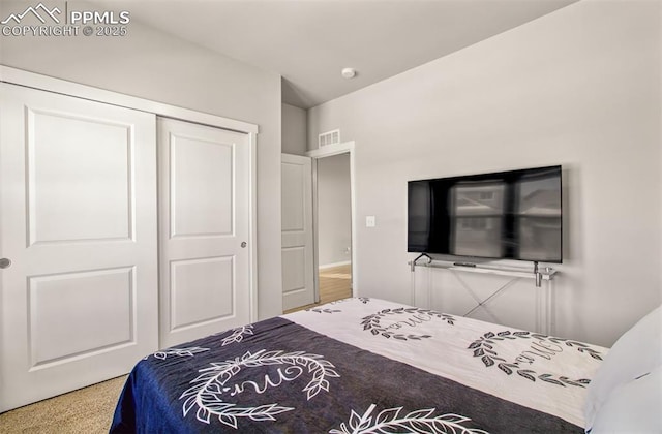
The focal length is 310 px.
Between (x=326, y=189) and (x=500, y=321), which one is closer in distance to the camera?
(x=500, y=321)

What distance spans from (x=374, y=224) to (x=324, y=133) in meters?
1.45

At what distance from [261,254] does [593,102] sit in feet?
9.99

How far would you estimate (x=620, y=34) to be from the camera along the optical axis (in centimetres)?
215

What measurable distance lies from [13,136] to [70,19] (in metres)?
0.91

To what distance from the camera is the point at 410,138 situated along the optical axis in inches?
130

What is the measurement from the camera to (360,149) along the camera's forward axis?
374 centimetres

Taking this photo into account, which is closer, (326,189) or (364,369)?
(364,369)

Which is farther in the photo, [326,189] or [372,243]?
[326,189]

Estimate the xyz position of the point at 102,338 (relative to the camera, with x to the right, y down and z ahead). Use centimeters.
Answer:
(-167, 89, 230)

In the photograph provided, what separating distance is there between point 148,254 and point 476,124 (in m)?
3.00

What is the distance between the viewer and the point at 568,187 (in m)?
2.36

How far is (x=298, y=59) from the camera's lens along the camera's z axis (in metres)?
3.07

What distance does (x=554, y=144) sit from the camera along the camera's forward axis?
7.94 feet

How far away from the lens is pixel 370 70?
10.8ft

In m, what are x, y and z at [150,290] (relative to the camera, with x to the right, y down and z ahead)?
(-1.45, 0.59, 2.52)

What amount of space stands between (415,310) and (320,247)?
5.15 metres

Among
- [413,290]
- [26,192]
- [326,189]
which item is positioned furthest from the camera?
[326,189]

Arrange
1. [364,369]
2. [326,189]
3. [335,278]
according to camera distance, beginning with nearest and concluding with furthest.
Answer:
[364,369]
[335,278]
[326,189]

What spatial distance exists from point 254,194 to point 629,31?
3147 mm

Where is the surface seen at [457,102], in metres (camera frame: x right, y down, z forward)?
(1.18, -1.07, 2.94)

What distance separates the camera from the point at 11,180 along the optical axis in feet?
6.39

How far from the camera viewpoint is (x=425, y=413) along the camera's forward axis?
3.02 feet
